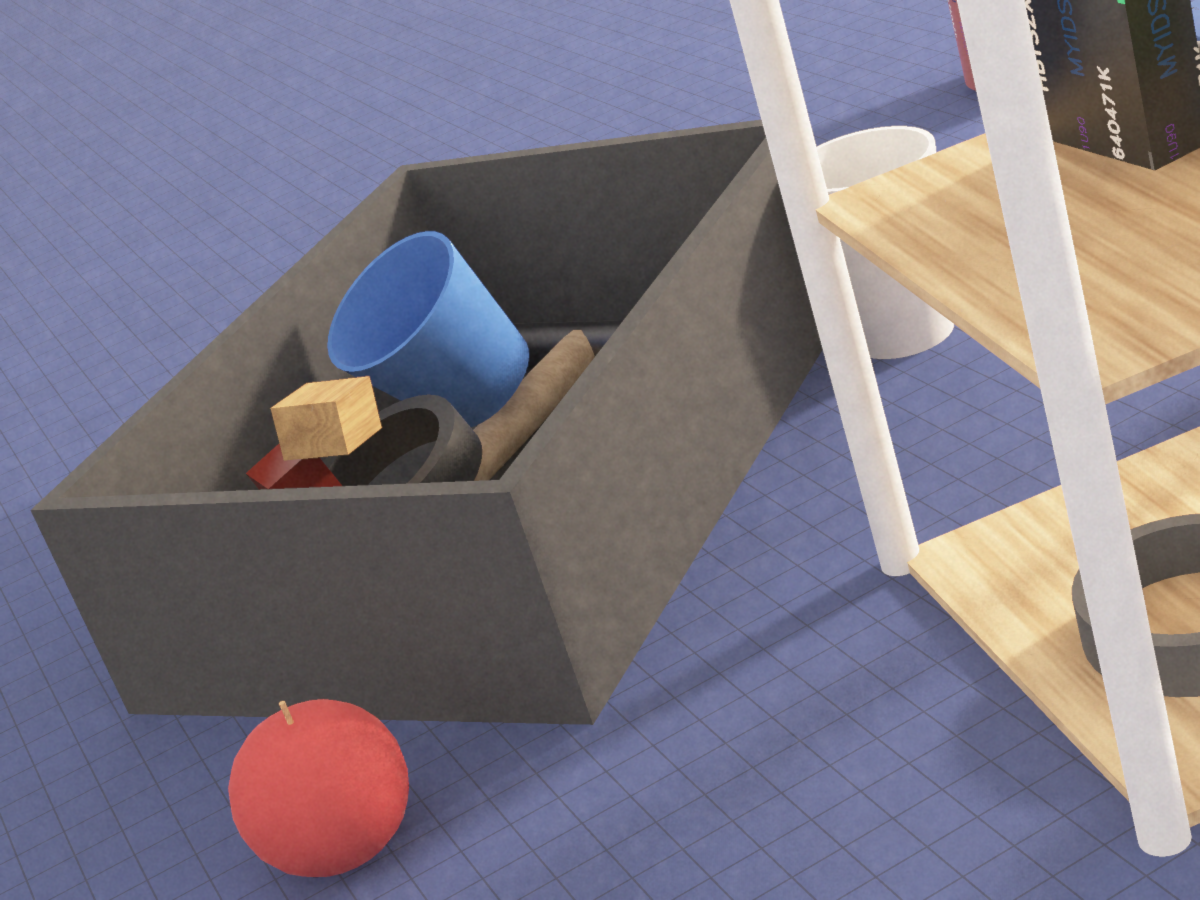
Prompt: depth check: the surface at (218, 104) vs the surface at (658, 228), which is farther
Response: The surface at (218, 104)

Prompt: Is the surface at (141, 276) or the surface at (803, 211) the nearer one?
Response: The surface at (803, 211)

Prompt: What's the depth to the cup at (447, 343)? Use m. A rough figure will do.
Response: Around 1.1 m

Prompt: Determine whether the block at (326, 418) is positioned at a distance of less than 2 m from the camera. Write 1 for yes and 0 for no.
Response: 1

